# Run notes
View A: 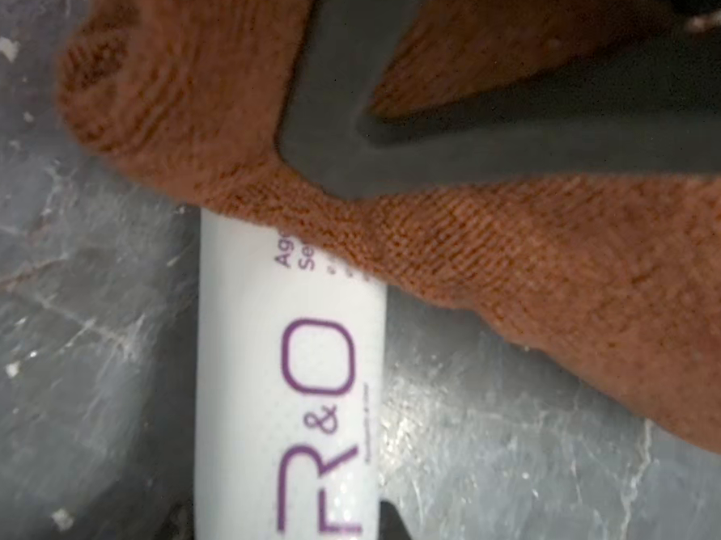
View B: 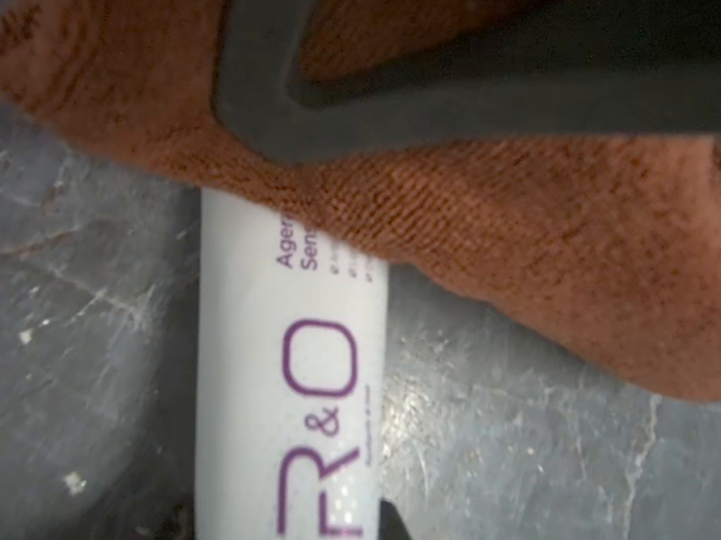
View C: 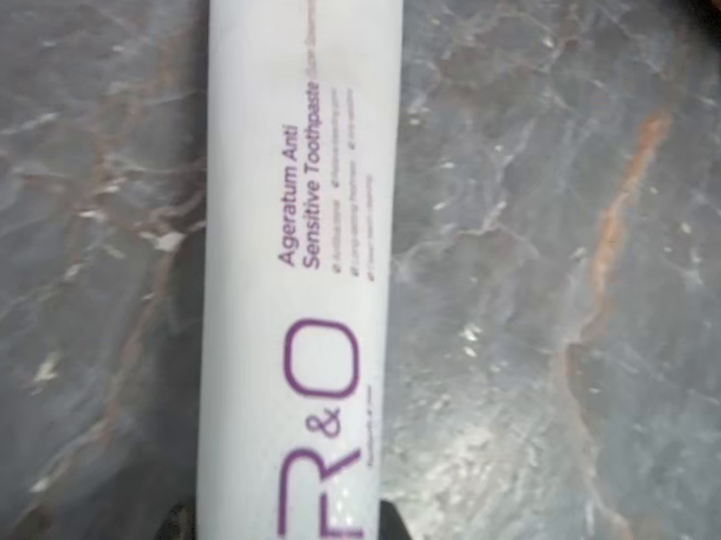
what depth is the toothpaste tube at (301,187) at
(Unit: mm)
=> 95 mm
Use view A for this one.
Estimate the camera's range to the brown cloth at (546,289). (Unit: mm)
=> 96 mm
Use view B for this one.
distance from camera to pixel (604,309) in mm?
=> 102 mm
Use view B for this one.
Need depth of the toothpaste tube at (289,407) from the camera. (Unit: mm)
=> 81 mm
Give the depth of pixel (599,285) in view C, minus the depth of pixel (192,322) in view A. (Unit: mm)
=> 39 mm
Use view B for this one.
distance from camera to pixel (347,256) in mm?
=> 93 mm
